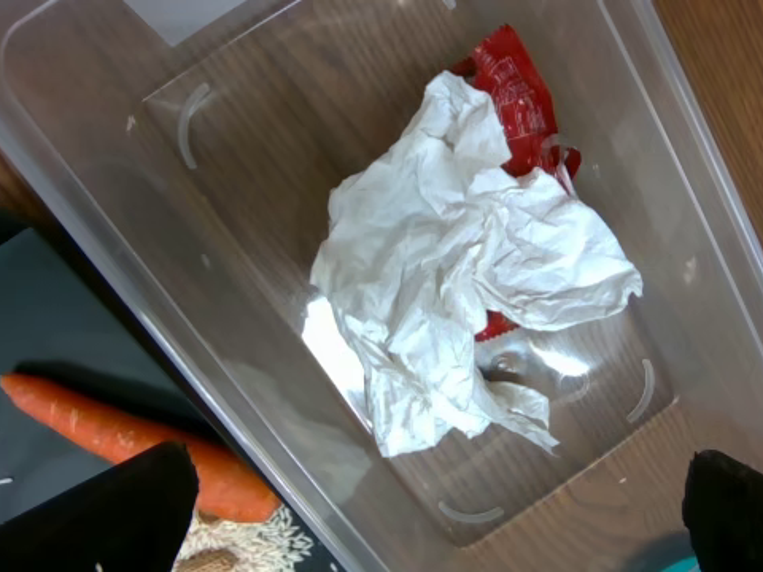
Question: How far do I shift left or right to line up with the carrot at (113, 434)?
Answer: Left by 14.7cm.

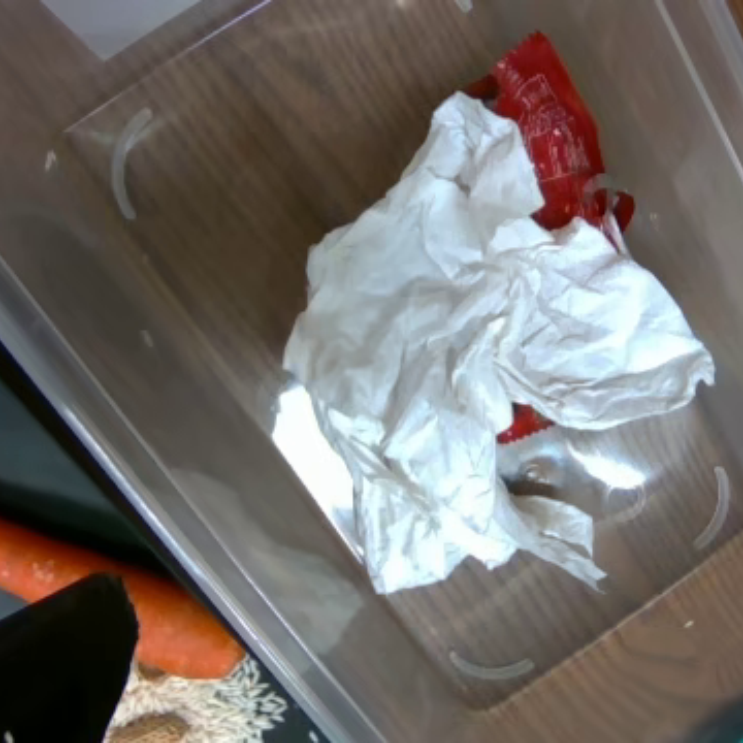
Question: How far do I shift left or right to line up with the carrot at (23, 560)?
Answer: Left by 14.8cm.

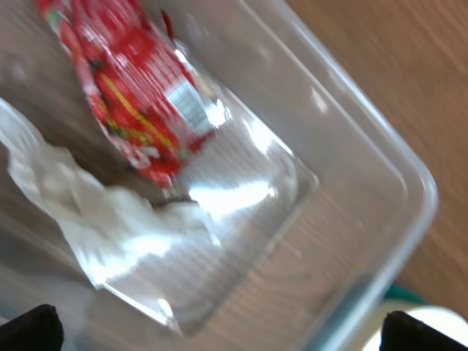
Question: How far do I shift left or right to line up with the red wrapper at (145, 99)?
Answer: Left by 4.3cm.

